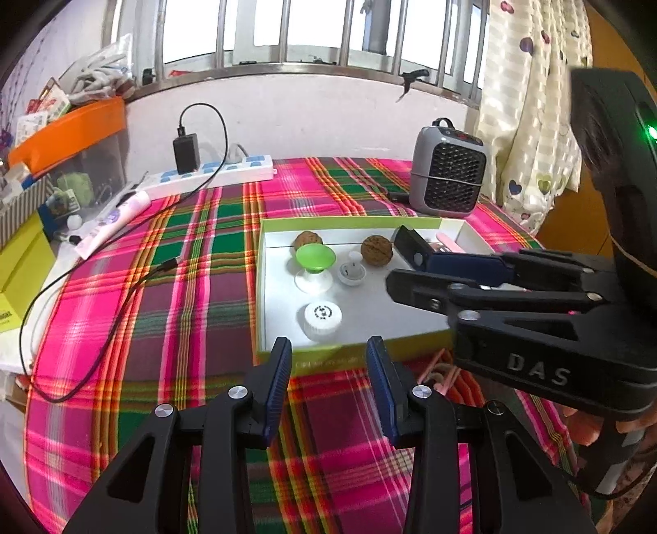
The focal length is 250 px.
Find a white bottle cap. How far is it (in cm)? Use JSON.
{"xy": [322, 316], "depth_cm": 17.6}
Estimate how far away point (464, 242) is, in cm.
27.9
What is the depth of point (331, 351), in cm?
14.2
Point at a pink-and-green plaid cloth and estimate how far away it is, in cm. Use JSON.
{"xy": [329, 473], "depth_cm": 11.5}
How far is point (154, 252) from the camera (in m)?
0.243
